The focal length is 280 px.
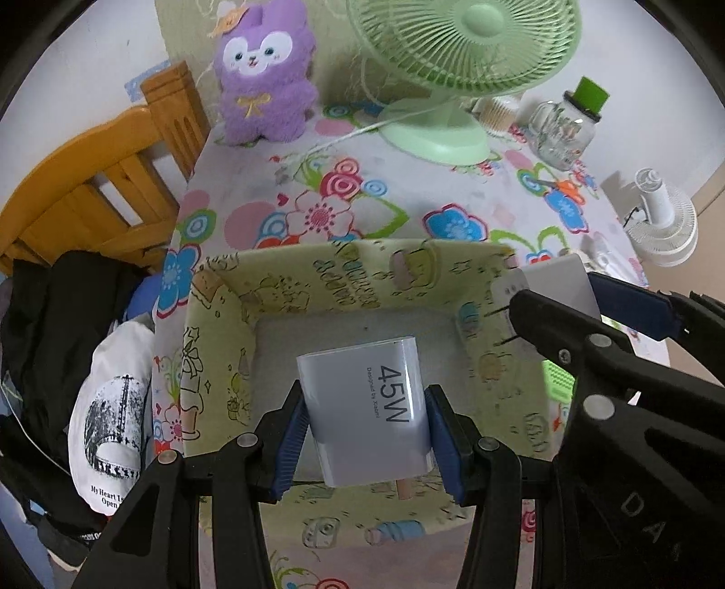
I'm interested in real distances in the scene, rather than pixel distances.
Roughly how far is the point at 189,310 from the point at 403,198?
245 mm

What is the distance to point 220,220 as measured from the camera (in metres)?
0.265

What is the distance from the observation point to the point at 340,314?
0.220 meters

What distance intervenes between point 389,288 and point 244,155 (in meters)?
0.294

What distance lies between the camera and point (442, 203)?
0.948 ft

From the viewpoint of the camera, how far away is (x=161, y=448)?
7.19 inches

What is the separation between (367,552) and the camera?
0.169 metres

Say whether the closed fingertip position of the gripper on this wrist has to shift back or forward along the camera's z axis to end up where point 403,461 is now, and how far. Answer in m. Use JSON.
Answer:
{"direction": "back", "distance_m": 0.037}

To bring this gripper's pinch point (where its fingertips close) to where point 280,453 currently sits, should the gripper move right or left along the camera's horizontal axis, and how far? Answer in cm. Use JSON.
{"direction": "left", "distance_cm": 2.5}

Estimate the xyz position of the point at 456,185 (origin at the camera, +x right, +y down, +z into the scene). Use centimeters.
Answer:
(11.1, -16.0, 30.2)

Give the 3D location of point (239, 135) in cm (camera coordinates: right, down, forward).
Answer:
(-17.1, -24.7, 29.2)

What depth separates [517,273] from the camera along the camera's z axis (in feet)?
0.325

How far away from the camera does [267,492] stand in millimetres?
61

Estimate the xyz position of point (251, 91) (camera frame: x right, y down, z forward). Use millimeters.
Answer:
(-138, -273, 234)

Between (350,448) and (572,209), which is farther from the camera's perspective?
(572,209)

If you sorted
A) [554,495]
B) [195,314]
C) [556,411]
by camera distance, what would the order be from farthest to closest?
1. [556,411]
2. [195,314]
3. [554,495]

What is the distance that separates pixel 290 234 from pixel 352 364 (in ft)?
0.671

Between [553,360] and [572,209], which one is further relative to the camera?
[572,209]

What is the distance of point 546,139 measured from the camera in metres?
0.318

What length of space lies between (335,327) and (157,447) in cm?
20.5

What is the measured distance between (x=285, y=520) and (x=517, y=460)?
0.369 feet

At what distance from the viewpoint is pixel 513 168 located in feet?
1.085

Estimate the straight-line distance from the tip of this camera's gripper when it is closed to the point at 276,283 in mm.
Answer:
86

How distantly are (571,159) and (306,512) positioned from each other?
0.558m

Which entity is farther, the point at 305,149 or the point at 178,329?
the point at 305,149

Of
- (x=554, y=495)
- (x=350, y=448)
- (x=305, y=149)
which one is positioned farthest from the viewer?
(x=305, y=149)

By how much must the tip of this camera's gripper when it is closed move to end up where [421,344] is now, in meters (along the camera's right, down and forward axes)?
(0.045, -0.012, 0.089)
